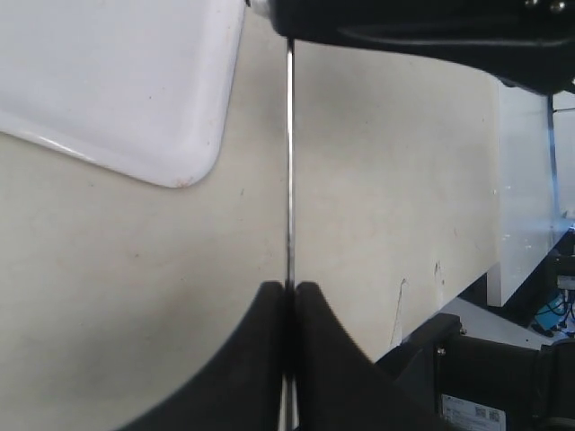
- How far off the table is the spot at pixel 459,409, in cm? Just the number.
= 4.2
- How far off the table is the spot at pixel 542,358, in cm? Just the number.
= 11.4
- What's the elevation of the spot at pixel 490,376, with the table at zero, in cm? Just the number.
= 7.3
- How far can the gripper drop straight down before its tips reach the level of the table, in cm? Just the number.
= 11.0
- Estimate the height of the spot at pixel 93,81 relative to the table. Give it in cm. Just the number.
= 0.0
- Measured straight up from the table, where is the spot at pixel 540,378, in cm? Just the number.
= 11.4
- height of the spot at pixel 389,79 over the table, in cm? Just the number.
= 0.0
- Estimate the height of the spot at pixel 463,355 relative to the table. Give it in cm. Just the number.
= 4.6
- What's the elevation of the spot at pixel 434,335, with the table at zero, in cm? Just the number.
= 2.0
